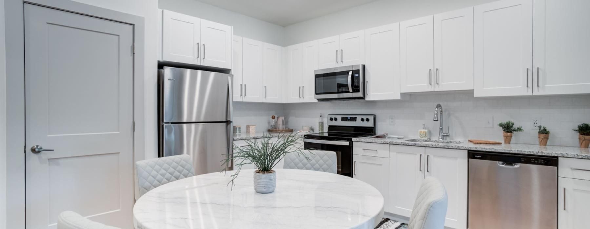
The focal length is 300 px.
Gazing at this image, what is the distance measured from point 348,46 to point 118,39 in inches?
96.3

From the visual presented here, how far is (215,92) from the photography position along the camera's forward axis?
10.3 ft

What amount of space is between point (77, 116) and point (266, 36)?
2.93 m

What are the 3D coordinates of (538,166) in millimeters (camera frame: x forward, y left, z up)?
(2227, -1821, -391)

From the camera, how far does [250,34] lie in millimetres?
4438

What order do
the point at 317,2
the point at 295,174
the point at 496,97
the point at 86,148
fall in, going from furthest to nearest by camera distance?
1. the point at 317,2
2. the point at 496,97
3. the point at 86,148
4. the point at 295,174

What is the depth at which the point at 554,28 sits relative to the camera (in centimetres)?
241

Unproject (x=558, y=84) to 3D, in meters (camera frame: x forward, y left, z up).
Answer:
(2.41, -2.13, 0.24)

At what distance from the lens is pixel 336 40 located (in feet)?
12.4

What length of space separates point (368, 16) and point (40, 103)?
11.6ft

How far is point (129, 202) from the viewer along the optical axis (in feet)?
8.66

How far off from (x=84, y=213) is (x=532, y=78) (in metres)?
3.87

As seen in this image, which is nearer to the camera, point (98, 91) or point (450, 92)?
point (98, 91)

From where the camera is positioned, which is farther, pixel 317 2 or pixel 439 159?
pixel 317 2

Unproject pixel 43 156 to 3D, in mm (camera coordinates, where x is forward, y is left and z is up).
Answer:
(2219, 1876, -311)

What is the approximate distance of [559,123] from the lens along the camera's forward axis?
8.71ft

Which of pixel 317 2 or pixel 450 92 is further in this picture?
pixel 317 2

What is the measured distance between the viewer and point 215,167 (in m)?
3.18

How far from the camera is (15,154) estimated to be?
211 centimetres

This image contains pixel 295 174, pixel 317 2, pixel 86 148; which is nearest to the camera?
pixel 295 174

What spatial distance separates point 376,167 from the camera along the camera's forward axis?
3.14 m

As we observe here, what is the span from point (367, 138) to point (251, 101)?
170cm

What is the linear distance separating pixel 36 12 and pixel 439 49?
3.42 m
